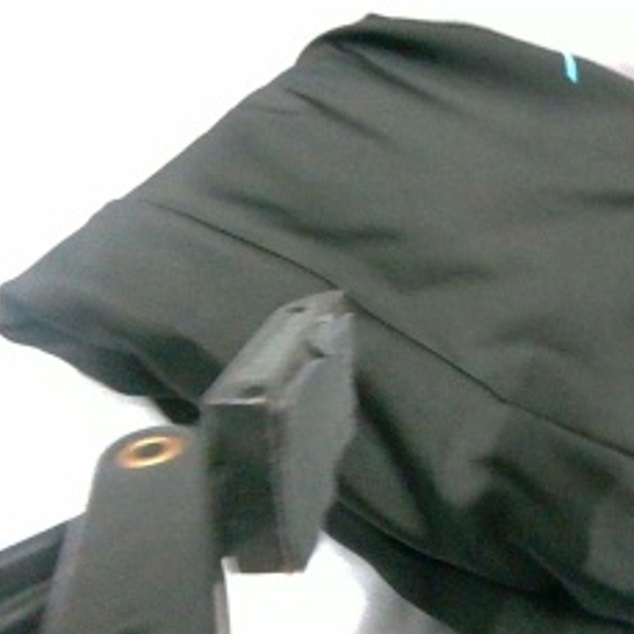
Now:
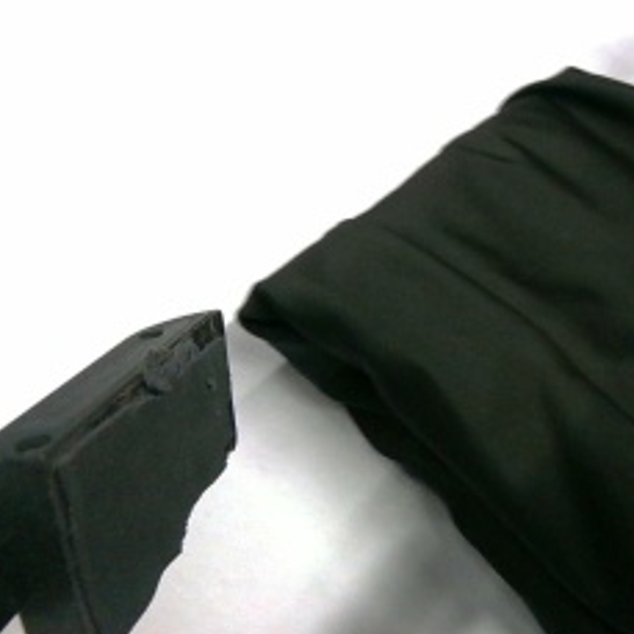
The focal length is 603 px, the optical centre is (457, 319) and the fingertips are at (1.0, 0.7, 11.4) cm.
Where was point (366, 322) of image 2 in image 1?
[128, 304]
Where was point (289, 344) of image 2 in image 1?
[55, 345]
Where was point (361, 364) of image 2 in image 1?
[127, 347]
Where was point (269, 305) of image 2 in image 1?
[20, 307]
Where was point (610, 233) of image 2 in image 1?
[415, 169]
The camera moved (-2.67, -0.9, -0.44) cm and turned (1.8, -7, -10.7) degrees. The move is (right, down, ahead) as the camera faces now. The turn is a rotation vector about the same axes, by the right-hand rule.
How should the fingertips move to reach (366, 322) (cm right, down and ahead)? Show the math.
Same point in image 1: (128, 304)
Lens distortion: small
Corrected for the turn = (128, 304) rotated by (-1.8, 7, 10.7) degrees = (224, 272)
Disparity in x = 224 - 366 = -142 px
Pixels from centre = 224 - 457 = -233 px
Depth = (focal length * move right - pixels from centre * move ahead) / disparity = (603 * (-2.67) - (-233) * (-0.44)) / (-142) = (-1610.01 - 102.52) / (-142) = -1712.53 / (-142) = 12.1 cm
Right of the camera = (x - centre x) * depth / focal length = (366 - 457) * 12.1 / 603 = -1.8 cm
Down from the camera = (y - centre y) * depth / focal length = (322 - 319) * 12.1 / 603 = 0.1 cm
Offset = (right, down, depth) - fingertips = (-1.8, 0.1, 12.1) - (1.0, 0.7, 11.4) = (-2.8, -0.6, 0.7) cm
If I closed now, would that point be between the fingertips? maybe
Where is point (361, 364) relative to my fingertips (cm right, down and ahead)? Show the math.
Same point in image 1: (127, 347)
Lens distortion: small
Corrected for the turn = (127, 347) rotated by (-1.8, 7, 10.7) degrees = (215, 312)
Disparity in x = 215 - 361 = -146 px
Pixels from centre = 215 - 457 = -242 px
Depth = (focal length * move right - pixels from centre * move ahead) / disparity = (603 * (-2.67) - (-242) * (-0.44)) / (-146) = (-1610.01 - 106.48) / (-146) = -1716.49 / (-146) = 11.8 cm
Right of the camera = (x - centre x) * depth / focal length = (361 - 457) * 11.8 / 603 = -1.9 cm
Down from the camera = (y - centre y) * depth / focal length = (364 - 319) * 11.8 / 603 = 0.9 cm
Offset = (right, down, depth) - fingertips = (-1.9, 0.9, 11.8) - (1.0, 0.7, 11.4) = (-2.9, 0.2, 0.4) cm
If I closed now, would that point be between the fingertips? maybe
